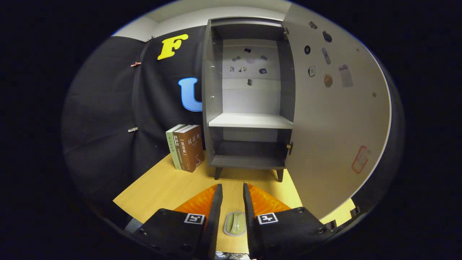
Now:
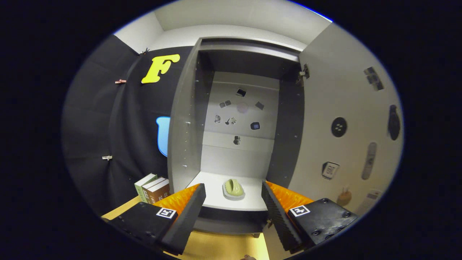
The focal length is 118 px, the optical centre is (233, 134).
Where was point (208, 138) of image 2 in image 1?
[226, 83]
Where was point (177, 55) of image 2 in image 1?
[185, 35]
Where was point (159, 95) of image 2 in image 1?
[176, 64]
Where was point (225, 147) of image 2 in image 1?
[241, 89]
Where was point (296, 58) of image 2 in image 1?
[281, 25]
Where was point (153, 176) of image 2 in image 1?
[182, 125]
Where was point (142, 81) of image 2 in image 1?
[158, 58]
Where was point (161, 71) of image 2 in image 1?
[174, 48]
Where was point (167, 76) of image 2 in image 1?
[180, 50]
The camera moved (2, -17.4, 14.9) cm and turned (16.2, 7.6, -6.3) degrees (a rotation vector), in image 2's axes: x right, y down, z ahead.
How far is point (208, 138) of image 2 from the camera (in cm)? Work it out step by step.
In image 1: (226, 83)
Lens distortion: too large to triangulate
Depth by eye: about 56.0 cm
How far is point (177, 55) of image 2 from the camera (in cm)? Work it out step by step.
In image 1: (185, 35)
Lens distortion: too large to triangulate
Depth by eye: about 63.8 cm
